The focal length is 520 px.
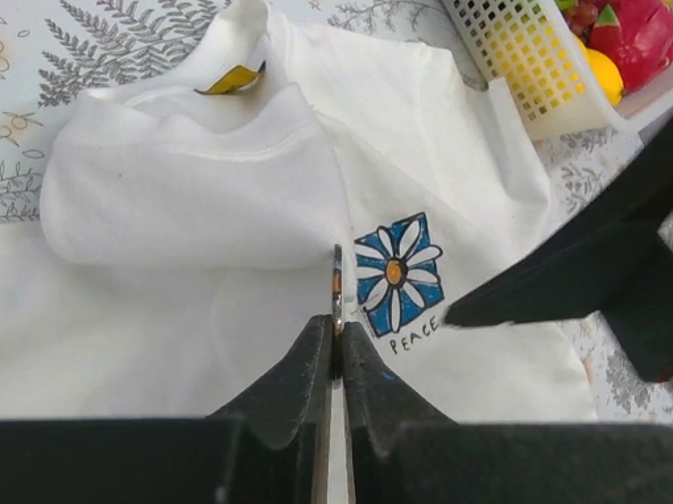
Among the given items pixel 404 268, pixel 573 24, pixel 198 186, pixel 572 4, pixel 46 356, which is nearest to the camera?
pixel 198 186

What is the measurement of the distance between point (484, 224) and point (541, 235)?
65 millimetres

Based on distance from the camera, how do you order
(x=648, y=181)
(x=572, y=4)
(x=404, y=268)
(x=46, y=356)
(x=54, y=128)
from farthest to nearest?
(x=572, y=4) > (x=404, y=268) > (x=54, y=128) > (x=46, y=356) > (x=648, y=181)

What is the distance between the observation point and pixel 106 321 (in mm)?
258

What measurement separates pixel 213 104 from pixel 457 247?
0.675ft

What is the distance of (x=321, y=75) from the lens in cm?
38.0

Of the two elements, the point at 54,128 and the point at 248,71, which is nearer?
the point at 54,128

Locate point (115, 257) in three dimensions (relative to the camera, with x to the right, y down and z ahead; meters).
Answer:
(-0.099, 0.003, 0.232)

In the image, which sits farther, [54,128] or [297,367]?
[54,128]

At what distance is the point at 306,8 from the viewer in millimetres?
402

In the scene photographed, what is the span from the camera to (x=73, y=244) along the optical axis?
22.9cm

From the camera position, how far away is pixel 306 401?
84mm

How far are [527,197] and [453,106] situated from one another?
0.10 m

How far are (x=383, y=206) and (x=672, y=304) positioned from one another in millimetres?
209

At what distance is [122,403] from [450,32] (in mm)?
433

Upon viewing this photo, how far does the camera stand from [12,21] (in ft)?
0.91

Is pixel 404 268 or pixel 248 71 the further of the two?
pixel 404 268

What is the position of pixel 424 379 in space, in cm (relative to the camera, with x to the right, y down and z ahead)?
(6.1, 8.9, 35.8)

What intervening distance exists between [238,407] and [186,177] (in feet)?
0.48

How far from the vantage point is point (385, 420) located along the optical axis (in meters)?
0.08

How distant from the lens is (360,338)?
4.93 inches

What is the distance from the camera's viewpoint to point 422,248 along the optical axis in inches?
15.02

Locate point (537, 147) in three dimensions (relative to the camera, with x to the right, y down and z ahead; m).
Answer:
(0.205, -0.107, 0.527)
